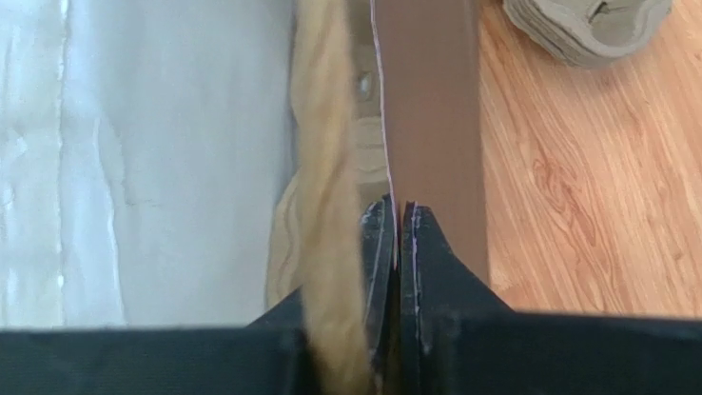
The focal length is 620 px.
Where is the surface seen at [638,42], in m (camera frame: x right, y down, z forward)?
(0.195, -0.105, 0.394)

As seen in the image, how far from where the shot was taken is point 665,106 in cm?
48.6

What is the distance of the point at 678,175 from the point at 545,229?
128mm

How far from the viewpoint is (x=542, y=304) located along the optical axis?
47.1 centimetres

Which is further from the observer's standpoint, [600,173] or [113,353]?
[600,173]

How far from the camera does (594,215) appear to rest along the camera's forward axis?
0.477 meters

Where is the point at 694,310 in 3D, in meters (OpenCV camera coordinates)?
(0.283, 0.093, 0.491)

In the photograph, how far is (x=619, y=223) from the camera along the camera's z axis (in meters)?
0.481

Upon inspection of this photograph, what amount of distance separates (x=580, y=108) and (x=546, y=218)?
0.093 metres

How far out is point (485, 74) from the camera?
46.3 centimetres

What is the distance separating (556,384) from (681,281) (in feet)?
1.735

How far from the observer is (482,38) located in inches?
18.23

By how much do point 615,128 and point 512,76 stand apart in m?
0.098

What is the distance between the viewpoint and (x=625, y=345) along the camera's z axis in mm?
33

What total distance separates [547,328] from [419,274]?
6.6 cm

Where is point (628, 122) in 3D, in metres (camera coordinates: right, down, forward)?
(0.226, -0.061, 0.481)

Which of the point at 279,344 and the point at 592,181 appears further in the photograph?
the point at 592,181

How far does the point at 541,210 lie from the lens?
1.544 ft

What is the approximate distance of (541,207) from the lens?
471 mm

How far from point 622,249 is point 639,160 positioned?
0.074m
